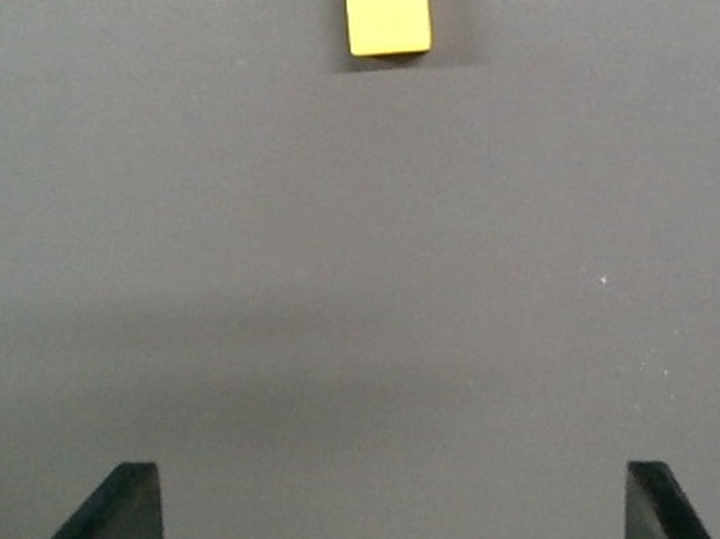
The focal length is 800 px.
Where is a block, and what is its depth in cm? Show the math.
Location: (386, 1)
Endpoints: (347, 17), (427, 10)
Apparent span = √((427 − 347)² + (17 − 10)²) = 80 px
Real span ≈ 5.0 cm
Depth = focal length × real span ÷ apparent span = 800 × 5.0 ÷ 80 = 50.0 cm
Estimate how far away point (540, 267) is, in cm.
57.2
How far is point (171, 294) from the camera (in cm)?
58.3
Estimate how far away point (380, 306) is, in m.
0.581
